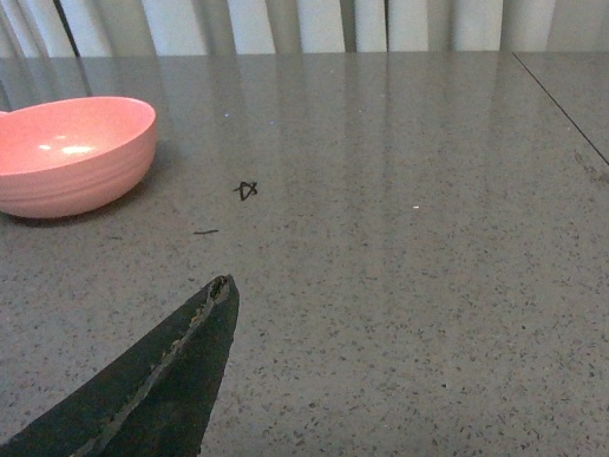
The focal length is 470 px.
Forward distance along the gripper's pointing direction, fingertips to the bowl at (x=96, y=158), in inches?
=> 8 inches
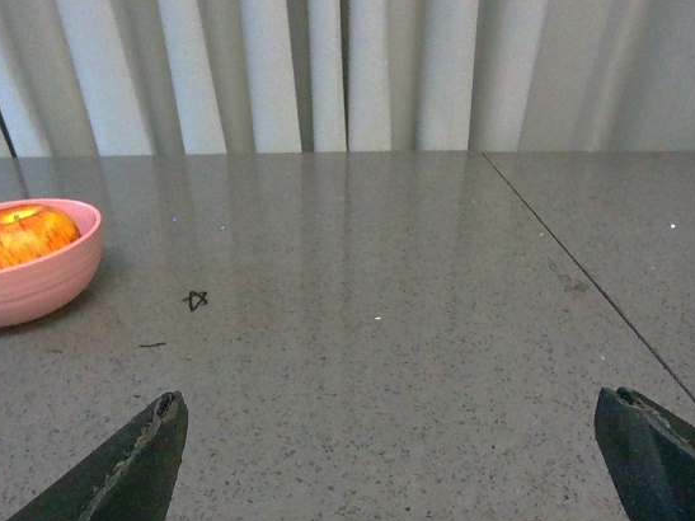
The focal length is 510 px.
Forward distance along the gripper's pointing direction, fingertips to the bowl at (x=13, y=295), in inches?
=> 7 inches
